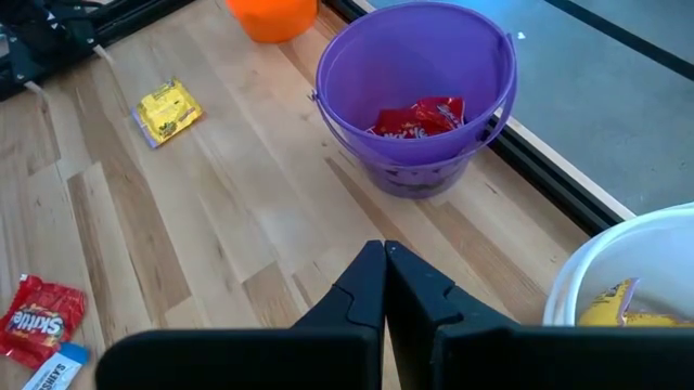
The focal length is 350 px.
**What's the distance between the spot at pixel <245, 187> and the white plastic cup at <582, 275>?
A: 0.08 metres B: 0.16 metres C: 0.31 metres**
C

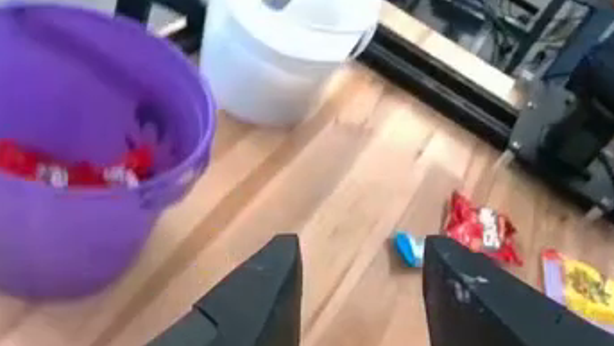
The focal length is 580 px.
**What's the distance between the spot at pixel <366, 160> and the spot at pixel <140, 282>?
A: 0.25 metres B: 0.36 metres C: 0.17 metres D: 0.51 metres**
A

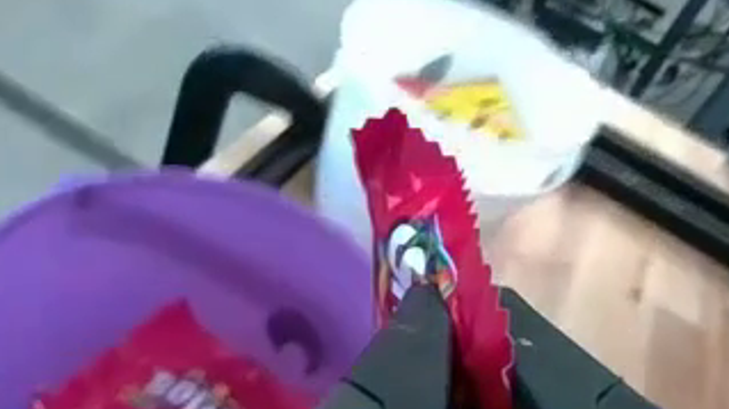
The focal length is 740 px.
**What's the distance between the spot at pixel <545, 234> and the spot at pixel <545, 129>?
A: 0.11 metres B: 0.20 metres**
A

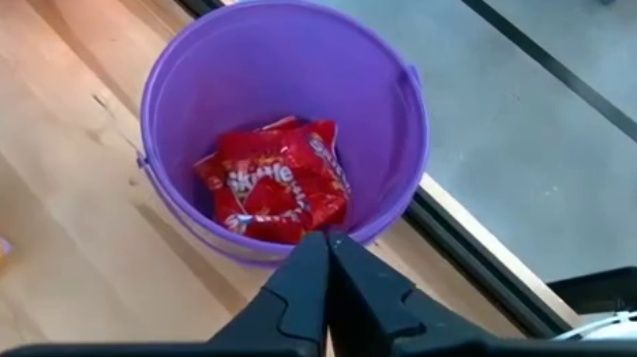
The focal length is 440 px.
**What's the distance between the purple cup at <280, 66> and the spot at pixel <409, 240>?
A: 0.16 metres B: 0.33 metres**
A

